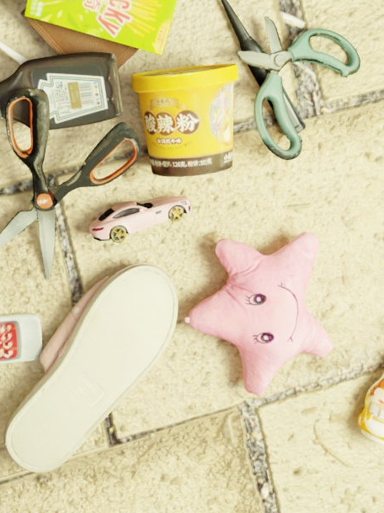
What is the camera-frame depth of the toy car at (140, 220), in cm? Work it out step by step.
Opposite edges: (90, 234), (187, 198)
Real size across the view: about 11.9 cm
Apparent size = sqrt((187 - 90)^2 + (234 - 198)^2) = 103 px
Focal length: about 770 px
Depth = focal length * real size / apparent size = 770 * 11.9 / 103 = 89.0 cm
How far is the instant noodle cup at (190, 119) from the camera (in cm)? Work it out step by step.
Opposite edges: (184, 67), (184, 176)
Real size across the view: about 12.2 cm
Apparent size = 176 - 67 = 109 px
Depth = focal length * real size / apparent size = 770 * 12.2 / 109 = 86.2 cm
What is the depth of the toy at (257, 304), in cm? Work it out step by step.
Opposite edges: (253, 249), (254, 394)
Real size across the view: about 17.2 cm
Apparent size = sqrt((254 - 253)^2 + (394 - 249)^2) = 145 px
Depth = focal length * real size / apparent size = 770 * 17.2 / 145 = 91.3 cm
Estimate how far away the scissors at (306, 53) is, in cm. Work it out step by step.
Opposite edges: (341, 35), (265, 145)
Real size across the view: about 15.8 cm
Apparent size = sqrt((341 - 265)^2 + (145 - 35)^2) = 134 px
Depth = focal length * real size / apparent size = 770 * 15.8 / 134 = 90.8 cm
